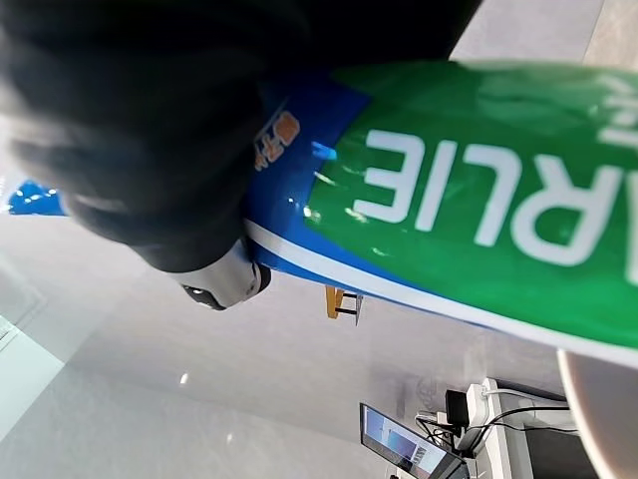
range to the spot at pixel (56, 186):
73 millimetres
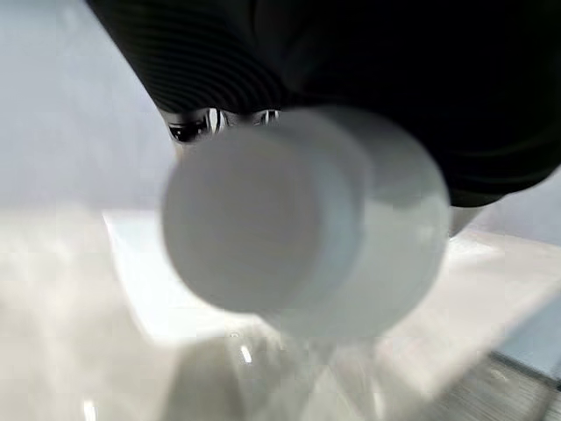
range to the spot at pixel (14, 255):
249 millimetres
